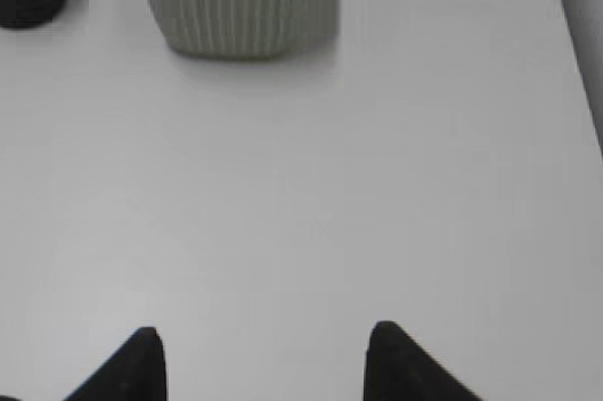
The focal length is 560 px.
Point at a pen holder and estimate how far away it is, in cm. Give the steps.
Pixel: (219, 29)
Endpoints: (162, 29), (300, 29)
Apparent span = 300 - 162 = 138 px
Real span ~ 11.8 cm
Depth = focal length * real span / apparent span = 560 * 11.8 / 138 = 47.9 cm
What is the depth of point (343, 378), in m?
0.374
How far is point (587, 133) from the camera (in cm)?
47.7
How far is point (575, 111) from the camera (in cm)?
48.8
